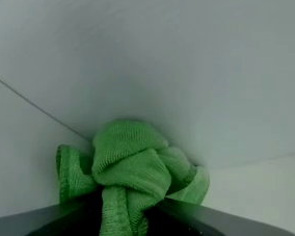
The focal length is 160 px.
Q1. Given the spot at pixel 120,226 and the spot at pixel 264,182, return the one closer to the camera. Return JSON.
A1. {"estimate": "spot at pixel 120,226"}

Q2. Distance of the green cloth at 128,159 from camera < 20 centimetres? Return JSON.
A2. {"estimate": true}

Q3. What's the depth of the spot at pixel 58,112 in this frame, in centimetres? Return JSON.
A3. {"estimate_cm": 8.3}

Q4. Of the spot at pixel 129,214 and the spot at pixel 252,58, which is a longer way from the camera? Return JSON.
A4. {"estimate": "spot at pixel 129,214"}

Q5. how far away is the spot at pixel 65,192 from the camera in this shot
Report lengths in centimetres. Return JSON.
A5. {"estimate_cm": 7.8}

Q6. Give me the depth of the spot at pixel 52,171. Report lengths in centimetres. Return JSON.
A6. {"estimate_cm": 7.7}

